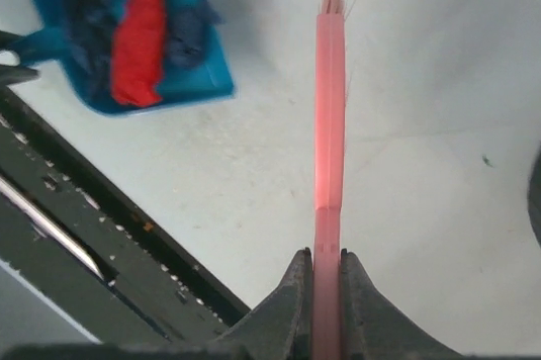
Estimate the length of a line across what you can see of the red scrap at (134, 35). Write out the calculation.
Physical size ≈ 3.1 cm
Opposite edges: (114, 34), (164, 37)
Apparent size = √((164 - 114)² + (37 - 34)²) = 50 px
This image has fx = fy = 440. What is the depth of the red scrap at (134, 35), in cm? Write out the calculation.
Depth = focal length × physical size / apparent size = 440 × 3.1 / 50 = 27.3 cm
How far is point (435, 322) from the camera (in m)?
0.407
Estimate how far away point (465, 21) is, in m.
0.312
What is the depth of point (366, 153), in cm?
35.3
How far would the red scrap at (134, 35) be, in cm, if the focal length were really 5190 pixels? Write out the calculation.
Depth = focal length × physical size / apparent size = 5190 × 3.1 / 50 = 321.8 cm
